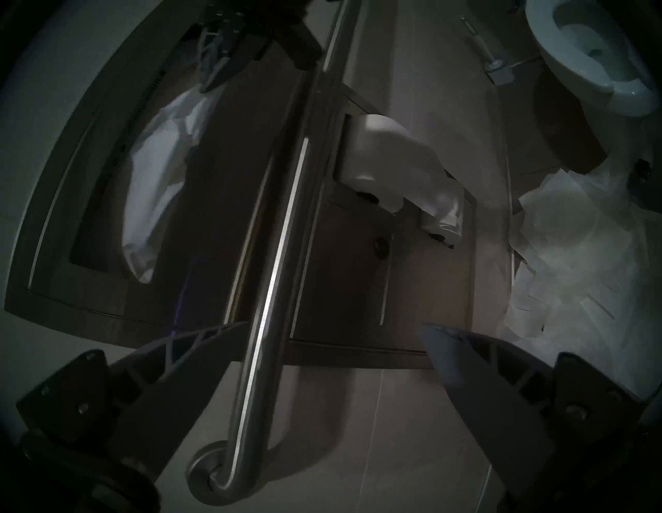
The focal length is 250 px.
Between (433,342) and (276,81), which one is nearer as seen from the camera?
(433,342)

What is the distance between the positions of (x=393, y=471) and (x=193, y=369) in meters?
0.500

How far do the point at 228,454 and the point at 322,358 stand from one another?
0.159 meters

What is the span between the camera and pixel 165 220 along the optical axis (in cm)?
23.6

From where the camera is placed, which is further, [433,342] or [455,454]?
[455,454]

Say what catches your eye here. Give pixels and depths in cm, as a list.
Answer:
- grab bar [272,287]: 23.5 cm

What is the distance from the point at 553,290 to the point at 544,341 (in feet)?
0.507

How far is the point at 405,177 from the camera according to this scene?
379 millimetres

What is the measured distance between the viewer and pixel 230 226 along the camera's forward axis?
0.274 metres

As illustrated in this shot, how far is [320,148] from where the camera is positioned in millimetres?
276

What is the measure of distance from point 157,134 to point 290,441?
1.263 ft

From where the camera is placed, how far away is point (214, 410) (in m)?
0.249

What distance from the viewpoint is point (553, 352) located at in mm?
576

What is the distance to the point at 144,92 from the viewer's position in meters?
0.225

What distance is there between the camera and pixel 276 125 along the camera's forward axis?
321mm

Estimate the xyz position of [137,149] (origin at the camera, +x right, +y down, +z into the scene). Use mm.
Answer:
(-198, -111, 226)

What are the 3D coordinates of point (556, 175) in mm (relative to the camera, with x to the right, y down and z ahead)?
(720, -261, 681)

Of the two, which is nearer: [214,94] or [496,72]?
[214,94]
